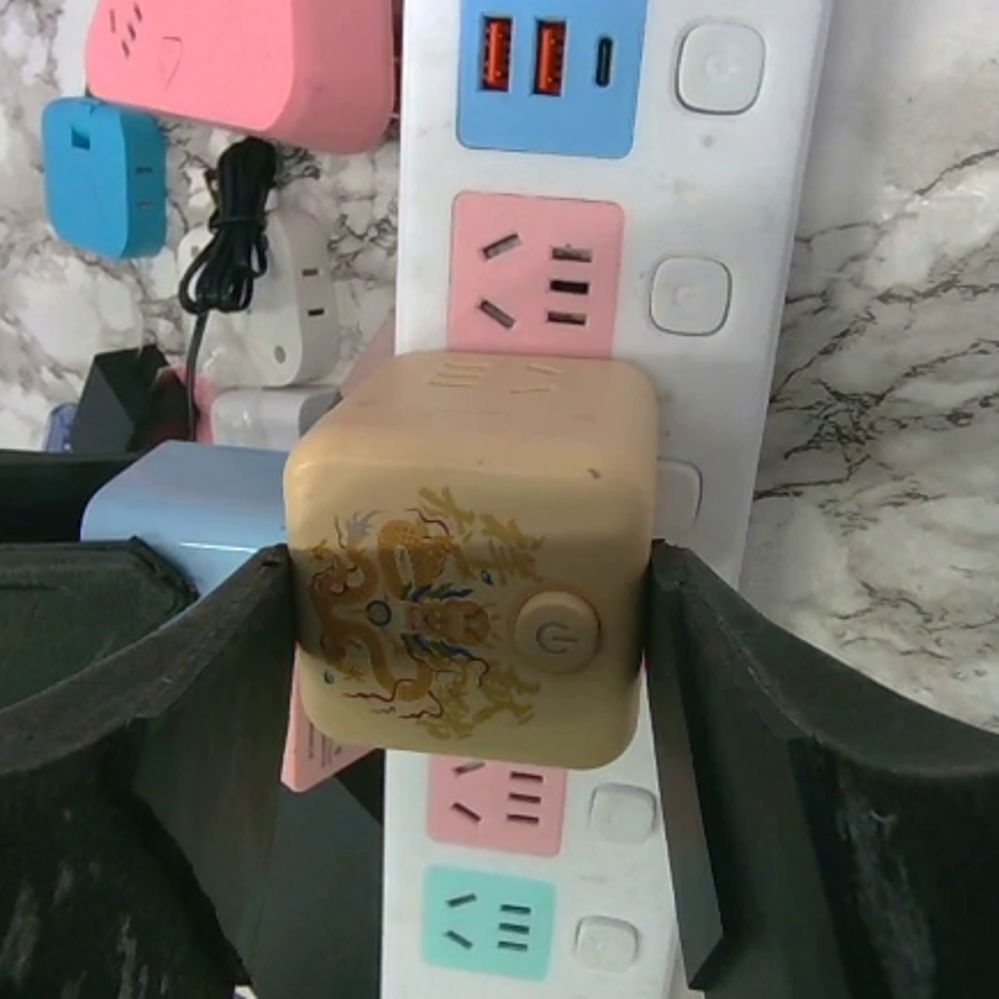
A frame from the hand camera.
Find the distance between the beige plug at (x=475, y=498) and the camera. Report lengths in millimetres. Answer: About 132 millimetres
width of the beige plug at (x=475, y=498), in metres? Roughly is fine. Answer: About 0.05 metres
